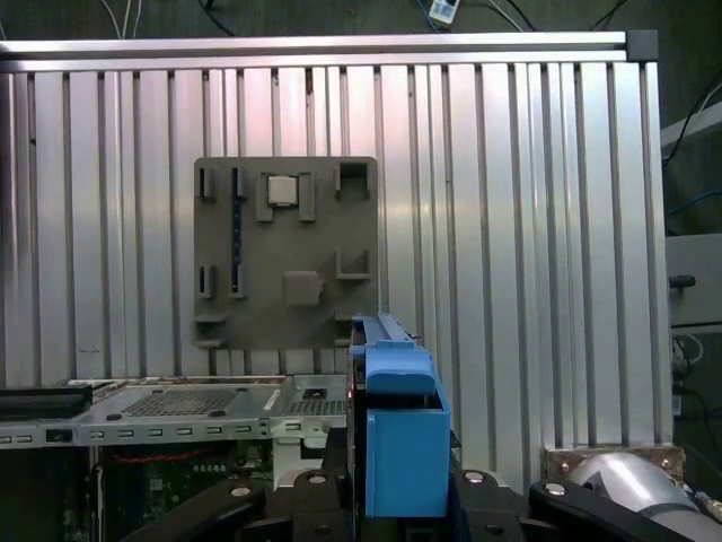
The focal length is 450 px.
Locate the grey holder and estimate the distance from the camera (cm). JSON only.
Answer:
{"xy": [284, 250], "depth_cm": 50.7}

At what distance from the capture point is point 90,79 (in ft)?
1.686

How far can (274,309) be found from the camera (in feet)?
1.663

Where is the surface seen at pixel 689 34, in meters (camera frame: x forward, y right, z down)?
(1.424, 1.065, -0.777)

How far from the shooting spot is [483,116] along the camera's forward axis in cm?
52.8

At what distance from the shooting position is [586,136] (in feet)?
1.735

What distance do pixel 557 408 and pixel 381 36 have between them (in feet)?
1.586

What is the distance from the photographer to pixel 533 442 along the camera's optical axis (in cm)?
51.9

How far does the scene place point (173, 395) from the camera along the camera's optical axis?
417 mm

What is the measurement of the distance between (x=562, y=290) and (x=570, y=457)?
192 millimetres

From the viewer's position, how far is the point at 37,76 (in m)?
0.512

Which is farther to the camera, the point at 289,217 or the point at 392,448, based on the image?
the point at 289,217

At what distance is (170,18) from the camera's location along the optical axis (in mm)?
1363

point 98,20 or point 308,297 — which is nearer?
point 308,297

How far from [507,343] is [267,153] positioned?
0.355 m

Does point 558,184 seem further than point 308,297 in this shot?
Yes

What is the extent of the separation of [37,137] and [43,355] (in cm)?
25.1

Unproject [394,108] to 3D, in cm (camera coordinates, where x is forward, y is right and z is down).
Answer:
(52.4, 4.2, -19.6)
